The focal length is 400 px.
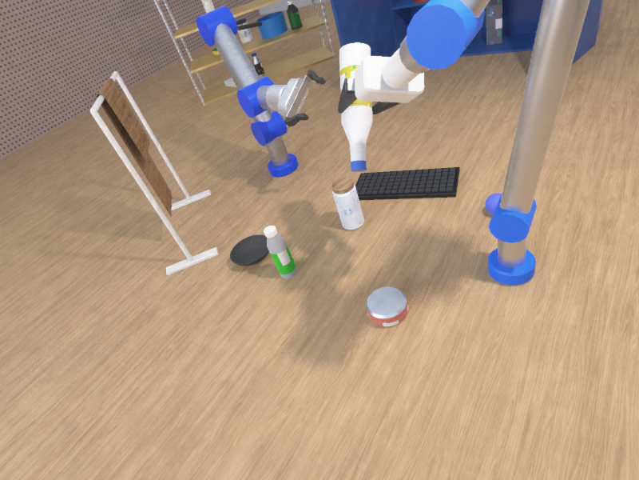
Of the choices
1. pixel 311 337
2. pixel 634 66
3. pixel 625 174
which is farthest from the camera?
pixel 634 66

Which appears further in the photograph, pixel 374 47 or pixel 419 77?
pixel 374 47

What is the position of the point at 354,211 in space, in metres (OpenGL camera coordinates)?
(0.091, 0.075, -1.044)

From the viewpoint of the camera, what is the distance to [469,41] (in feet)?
1.440

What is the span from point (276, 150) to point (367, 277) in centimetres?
65.4

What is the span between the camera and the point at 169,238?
132.1cm

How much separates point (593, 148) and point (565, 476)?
866 mm

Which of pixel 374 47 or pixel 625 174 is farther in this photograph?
pixel 374 47

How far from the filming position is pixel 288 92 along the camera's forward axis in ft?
3.448

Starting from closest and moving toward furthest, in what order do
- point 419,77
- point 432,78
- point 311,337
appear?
1. point 419,77
2. point 311,337
3. point 432,78

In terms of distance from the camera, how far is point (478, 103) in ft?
4.710

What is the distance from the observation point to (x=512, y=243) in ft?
2.484

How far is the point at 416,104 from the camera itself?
157.3 centimetres

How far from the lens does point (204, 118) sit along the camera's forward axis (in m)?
2.188

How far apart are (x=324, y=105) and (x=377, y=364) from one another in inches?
54.47

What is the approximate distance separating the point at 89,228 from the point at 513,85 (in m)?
1.702

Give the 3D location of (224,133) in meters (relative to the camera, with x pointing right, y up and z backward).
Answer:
(-0.464, 0.518, -1.927)

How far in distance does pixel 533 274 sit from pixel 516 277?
0.049m

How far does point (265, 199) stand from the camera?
134.0cm

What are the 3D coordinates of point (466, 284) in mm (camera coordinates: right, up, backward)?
(313, -94, -842)

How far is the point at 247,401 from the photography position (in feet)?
2.548

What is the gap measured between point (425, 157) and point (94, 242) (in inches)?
47.46
